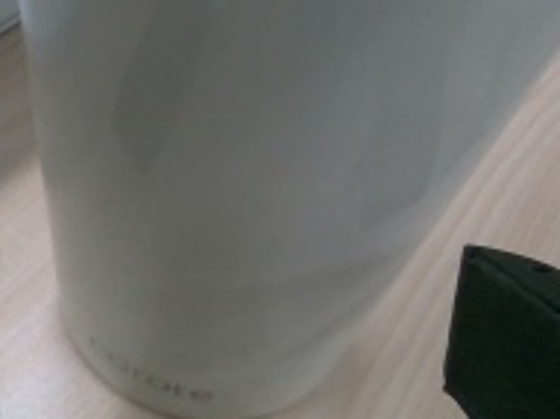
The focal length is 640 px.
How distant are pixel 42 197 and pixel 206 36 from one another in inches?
4.72

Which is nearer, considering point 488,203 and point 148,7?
point 148,7

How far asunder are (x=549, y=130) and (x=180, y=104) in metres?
0.20

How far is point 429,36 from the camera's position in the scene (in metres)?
0.08

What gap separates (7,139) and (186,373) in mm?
105

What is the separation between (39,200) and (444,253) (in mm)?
120

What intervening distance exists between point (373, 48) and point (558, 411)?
0.154 ft

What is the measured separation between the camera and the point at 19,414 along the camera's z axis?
0.449 feet

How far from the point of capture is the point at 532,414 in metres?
0.08

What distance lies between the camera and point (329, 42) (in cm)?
7.7

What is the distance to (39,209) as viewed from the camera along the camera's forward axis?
0.18 metres

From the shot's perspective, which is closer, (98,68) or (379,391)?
(98,68)

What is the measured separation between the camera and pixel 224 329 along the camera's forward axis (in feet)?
0.39

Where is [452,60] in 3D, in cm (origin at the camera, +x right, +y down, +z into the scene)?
(2.0, -1.8, 8.4)

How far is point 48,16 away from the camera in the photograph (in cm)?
8.6

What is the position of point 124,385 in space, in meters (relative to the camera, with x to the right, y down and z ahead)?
(-0.036, 0.041, 0.142)

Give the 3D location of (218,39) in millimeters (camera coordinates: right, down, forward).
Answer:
(-8, -20, 77)

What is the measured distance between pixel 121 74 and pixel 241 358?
0.07 metres

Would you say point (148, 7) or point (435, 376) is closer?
point (148, 7)

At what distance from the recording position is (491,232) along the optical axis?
0.688 ft

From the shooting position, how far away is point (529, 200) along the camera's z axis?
223mm

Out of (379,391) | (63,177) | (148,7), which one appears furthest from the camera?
(379,391)

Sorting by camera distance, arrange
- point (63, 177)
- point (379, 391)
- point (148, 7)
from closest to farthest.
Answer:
1. point (148, 7)
2. point (63, 177)
3. point (379, 391)
